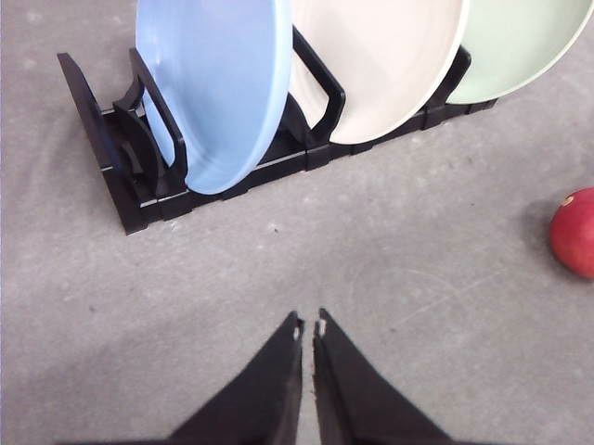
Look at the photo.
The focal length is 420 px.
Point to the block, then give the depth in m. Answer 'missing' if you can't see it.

missing

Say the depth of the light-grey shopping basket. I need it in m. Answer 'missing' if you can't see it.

missing

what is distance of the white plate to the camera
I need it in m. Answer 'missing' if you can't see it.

That's 0.359 m.

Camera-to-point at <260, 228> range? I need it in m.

I'd say 0.352 m.

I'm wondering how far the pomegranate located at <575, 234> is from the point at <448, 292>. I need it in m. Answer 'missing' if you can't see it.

roughly 0.113 m

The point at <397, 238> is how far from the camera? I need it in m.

Close to 0.368 m.

